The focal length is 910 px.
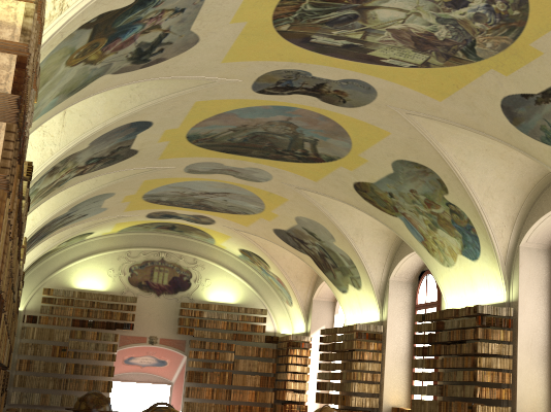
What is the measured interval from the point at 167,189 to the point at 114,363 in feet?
36.9

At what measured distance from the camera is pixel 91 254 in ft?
117

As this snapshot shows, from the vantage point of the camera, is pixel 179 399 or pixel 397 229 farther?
pixel 179 399

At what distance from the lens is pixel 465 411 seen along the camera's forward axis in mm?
20012

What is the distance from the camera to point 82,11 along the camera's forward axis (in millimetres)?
10547

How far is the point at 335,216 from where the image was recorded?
87.5ft

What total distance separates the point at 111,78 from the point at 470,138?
7653mm

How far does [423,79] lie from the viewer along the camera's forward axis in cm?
1640

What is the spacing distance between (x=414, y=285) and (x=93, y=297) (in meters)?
12.8

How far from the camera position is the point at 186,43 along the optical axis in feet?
47.4

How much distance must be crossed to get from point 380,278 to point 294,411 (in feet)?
28.4

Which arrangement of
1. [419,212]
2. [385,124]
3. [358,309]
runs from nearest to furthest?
[385,124] < [419,212] < [358,309]

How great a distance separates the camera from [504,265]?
810 inches

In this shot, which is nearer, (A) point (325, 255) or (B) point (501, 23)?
(B) point (501, 23)

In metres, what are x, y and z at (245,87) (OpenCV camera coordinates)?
(-0.59, -2.32, 17.79)

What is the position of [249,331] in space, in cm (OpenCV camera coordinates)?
(-100, 485, 3585)

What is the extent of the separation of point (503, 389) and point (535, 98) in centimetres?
731

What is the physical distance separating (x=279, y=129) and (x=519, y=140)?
6.02 metres

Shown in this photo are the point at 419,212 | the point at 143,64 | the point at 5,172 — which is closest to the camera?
the point at 5,172

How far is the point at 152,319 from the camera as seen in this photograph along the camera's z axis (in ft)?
117

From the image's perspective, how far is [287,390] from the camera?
36615 millimetres

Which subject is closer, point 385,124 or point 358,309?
point 385,124

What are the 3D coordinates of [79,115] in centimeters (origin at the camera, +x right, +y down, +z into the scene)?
(-367, -171, 1754)
